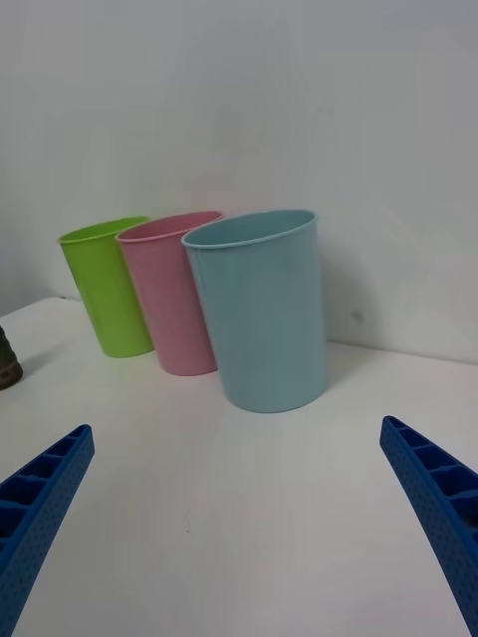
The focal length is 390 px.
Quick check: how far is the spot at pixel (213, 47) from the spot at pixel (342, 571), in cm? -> 62.1 cm
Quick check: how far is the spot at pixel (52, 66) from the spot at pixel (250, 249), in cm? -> 63.4 cm
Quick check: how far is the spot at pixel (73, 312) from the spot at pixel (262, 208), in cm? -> 61.4 cm
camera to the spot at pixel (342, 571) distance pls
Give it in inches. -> 11.9 in
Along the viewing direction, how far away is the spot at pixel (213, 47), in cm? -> 52.5 cm
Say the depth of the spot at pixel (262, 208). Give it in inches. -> 23.2 in
